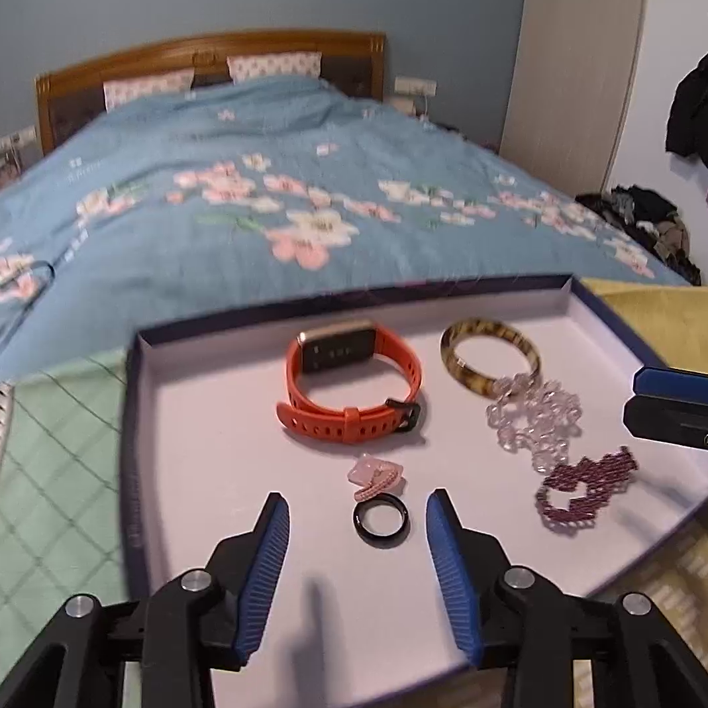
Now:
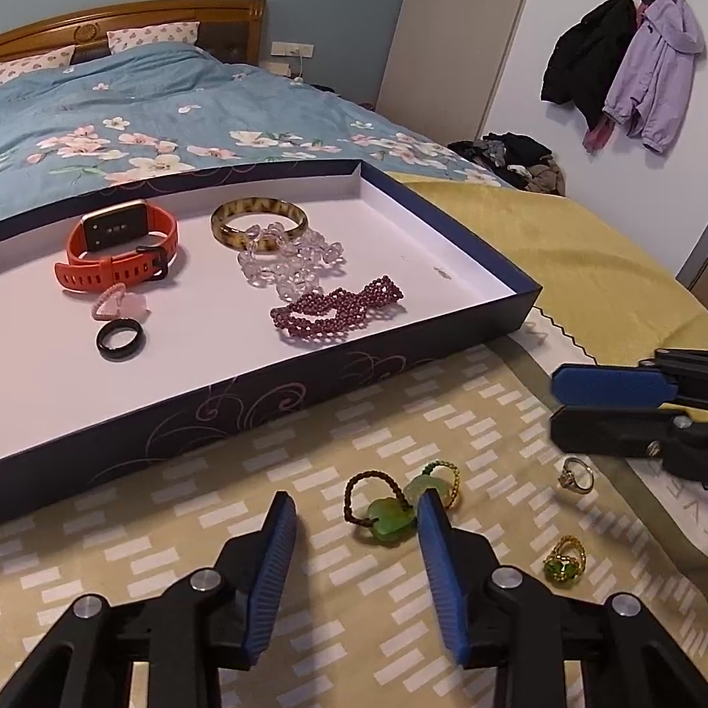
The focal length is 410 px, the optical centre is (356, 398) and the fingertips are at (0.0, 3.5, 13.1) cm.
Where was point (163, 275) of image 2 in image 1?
[408, 427]
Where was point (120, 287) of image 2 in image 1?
[371, 450]
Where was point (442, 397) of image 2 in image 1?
[662, 578]
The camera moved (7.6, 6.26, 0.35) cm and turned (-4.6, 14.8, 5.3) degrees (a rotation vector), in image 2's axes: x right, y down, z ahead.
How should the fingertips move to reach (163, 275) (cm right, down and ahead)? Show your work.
Match in image 1: (408, 427)
Lens distortion: too large to triangulate
Depth ≈ 18.8 cm
Right of the camera ≈ -10.0 cm
Down from the camera ≈ -6.3 cm
Offset = (right, down, depth) - fingertips = (-10.0, -6.3, 18.8) - (0.0, 3.5, 13.1) = (-10.0, -9.8, 5.7) cm
Between the fingers? no
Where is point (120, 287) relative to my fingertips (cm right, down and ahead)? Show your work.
Match in image 1: (371, 450)
Lens distortion: too large to triangulate
Depth ≈ 16.8 cm
Right of the camera ≈ -11.4 cm
Down from the camera ≈ -5.4 cm
Offset = (right, down, depth) - fingertips = (-11.4, -5.4, 16.8) - (0.0, 3.5, 13.1) = (-11.4, -8.9, 3.7) cm
Between the fingers? no
